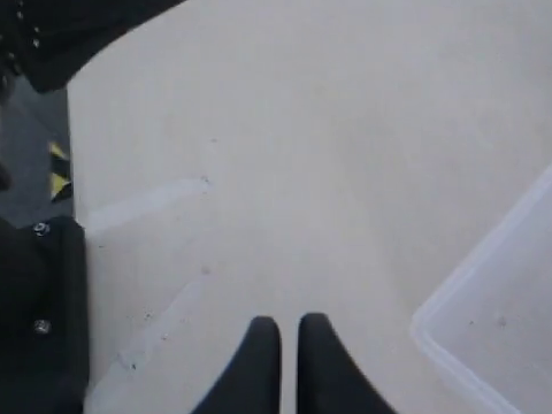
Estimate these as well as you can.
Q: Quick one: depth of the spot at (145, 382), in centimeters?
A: It's roughly 35.8 cm from the lens.
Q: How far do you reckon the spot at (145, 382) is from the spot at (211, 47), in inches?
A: Just about 11.5 in.
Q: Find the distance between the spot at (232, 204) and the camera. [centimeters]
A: That's 41.2 cm.
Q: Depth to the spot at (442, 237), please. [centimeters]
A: Maybe 36.0 cm.
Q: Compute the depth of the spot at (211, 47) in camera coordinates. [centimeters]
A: The depth is 50.6 cm.
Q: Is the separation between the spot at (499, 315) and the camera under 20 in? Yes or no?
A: yes
